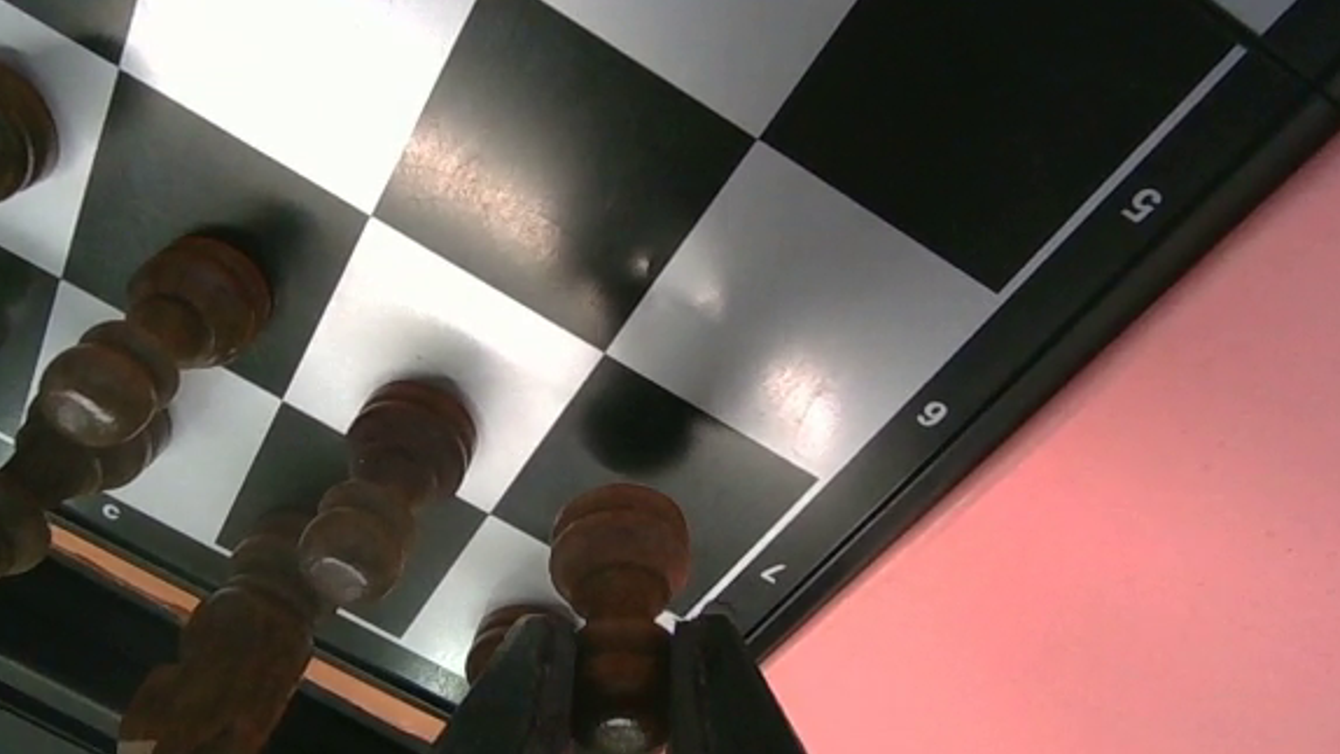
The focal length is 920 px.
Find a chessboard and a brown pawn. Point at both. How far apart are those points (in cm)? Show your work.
Chessboard: pixel (727, 127), depth ≈ 9.4 cm
Brown pawn: pixel (199, 297), depth ≈ 10.4 cm
Difference in the image plane ≈ 6.1 cm
Depth difference = 10.4 - 9.4 = 1.0 cm
Straight-line distance = sqrt(difference in the image plane^2 + depth difference^2) = sqrt(6.1^2 + 1.0^2) = 6.2 cm
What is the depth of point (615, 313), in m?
0.107
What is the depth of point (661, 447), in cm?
11.6
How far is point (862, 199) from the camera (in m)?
0.096
